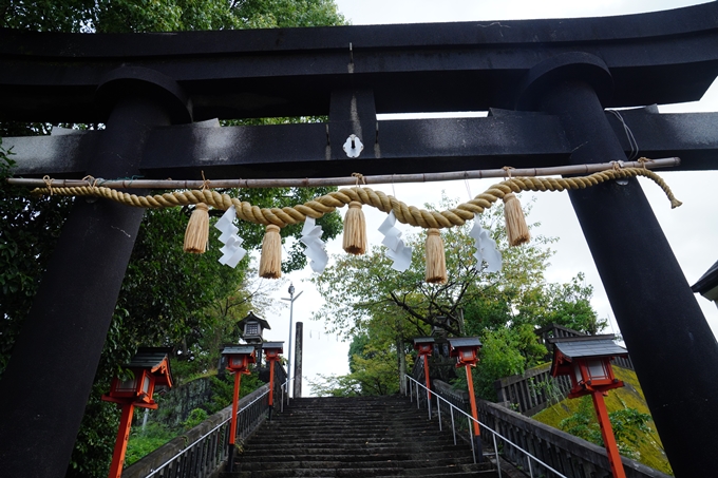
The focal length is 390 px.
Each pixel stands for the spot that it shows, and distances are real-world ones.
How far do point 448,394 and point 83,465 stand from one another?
23.9 feet

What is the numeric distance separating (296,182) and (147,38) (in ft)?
7.39

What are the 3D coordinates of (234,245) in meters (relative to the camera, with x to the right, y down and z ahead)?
(-0.78, 0.04, 2.46)

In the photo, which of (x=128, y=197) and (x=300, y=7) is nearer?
(x=128, y=197)

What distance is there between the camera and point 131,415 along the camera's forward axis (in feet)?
12.6

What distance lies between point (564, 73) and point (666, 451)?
8.83 feet

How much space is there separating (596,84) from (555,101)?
0.37 meters

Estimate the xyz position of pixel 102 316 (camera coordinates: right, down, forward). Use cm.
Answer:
(-160, 48, 244)

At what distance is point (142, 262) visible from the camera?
177 inches

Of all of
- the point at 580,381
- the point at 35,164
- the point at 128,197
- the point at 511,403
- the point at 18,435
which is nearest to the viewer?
the point at 18,435

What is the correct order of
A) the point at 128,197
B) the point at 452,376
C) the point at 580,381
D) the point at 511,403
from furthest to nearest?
the point at 452,376 > the point at 511,403 > the point at 580,381 > the point at 128,197

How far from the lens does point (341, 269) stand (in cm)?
1444

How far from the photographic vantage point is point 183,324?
5215 millimetres

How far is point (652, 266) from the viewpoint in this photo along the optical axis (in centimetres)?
242

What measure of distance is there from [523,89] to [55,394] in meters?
3.89

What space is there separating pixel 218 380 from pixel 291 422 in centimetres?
479

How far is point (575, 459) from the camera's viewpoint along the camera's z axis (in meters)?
4.54

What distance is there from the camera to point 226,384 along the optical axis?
1316 cm

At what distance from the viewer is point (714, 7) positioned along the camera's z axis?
330 centimetres

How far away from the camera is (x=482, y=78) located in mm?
3408

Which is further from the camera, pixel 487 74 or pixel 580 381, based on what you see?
pixel 580 381

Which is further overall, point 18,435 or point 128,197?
point 128,197

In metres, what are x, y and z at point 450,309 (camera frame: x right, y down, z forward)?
(3.10, 2.40, 13.26)
